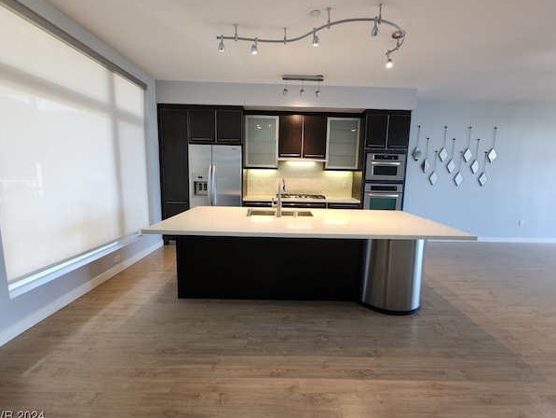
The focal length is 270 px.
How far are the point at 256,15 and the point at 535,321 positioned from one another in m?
3.72

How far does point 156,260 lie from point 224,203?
1.33 meters

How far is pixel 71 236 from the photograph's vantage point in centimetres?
271

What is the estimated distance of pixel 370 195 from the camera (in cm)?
448

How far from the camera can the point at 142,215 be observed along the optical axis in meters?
4.08

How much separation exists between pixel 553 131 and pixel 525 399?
18.8 feet

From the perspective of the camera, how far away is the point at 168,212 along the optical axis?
14.9 feet

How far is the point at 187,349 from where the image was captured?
1.99m

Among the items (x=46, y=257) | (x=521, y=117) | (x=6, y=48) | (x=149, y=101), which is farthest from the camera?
(x=521, y=117)

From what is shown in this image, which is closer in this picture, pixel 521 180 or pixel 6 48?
pixel 6 48

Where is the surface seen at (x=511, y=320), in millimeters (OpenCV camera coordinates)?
(2154, 1021, 2414)

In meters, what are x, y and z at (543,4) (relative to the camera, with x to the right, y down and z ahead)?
(2.04, -1.57, 1.97)

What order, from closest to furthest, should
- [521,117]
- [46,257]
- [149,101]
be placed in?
[46,257]
[149,101]
[521,117]

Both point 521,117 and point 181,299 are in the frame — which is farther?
point 521,117

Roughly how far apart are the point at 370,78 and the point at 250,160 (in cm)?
227

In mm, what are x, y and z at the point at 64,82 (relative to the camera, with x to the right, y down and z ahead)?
(-2025, -1204, 2563)

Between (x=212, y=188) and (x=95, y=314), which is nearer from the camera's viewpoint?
(x=95, y=314)

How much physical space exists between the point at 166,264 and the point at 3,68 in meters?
2.55

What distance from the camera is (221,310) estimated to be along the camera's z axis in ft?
8.34

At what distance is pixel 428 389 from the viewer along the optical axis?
164 cm

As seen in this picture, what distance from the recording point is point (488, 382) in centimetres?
170

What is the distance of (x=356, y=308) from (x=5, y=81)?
136 inches

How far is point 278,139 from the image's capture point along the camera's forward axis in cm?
459
